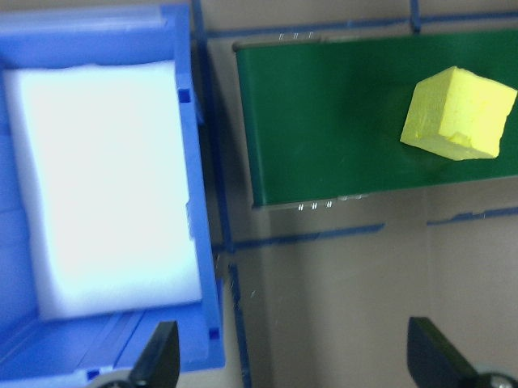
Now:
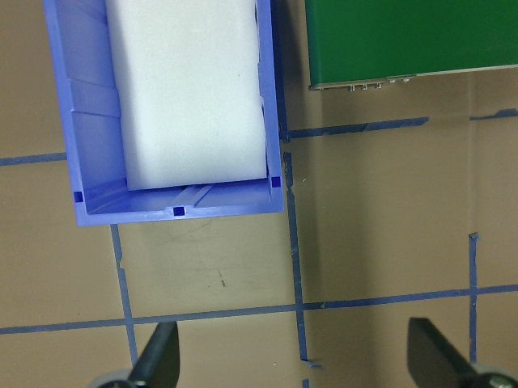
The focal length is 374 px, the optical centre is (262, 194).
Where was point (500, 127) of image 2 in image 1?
[457, 232]
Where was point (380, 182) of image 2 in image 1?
[336, 293]
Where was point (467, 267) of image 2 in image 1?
hidden
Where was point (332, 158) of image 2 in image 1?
[283, 268]
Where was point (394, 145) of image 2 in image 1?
[349, 253]
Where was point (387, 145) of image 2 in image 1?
[342, 253]
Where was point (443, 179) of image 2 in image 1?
[402, 287]
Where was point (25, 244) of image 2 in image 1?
out of view
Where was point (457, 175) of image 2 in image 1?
[417, 283]
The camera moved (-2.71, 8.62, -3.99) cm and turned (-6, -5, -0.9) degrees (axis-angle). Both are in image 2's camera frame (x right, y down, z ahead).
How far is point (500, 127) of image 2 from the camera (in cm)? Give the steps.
In image 1: (457, 232)
Lens distortion: small
Without the rotation = (457, 232) rotated by (6, 5, 0.9) degrees = (499, 197)
Parallax in y = 197 − 127 = 70 px
Pixels from centre = 197 − 194 = 3 px
Depth = (focal length × move down − pixels from centre × move ahead) ÷ parallax = (374 × 8.62 − 3 × (-3.99)) ÷ 70 = (3223.88 − (-11.97)) ÷ 70 = 3235.85 ÷ 70 = 46.2 cm
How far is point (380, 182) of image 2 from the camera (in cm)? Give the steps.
In image 1: (336, 293)
Lens distortion: small
Without the rotation = (336, 293) rotated by (6, 5, 0.9) degrees = (367, 255)
Parallax in y = 255 − 182 = 73 px
Pixels from centre = 255 − 194 = 61 px
Depth = (focal length × move down − pixels from centre × move ahead) ÷ parallax = (374 × 8.62 − 61 × (-3.99)) ÷ 73 = (3223.88 − (-243.39)) ÷ 73 = 3467.27 ÷ 73 = 47.5 cm
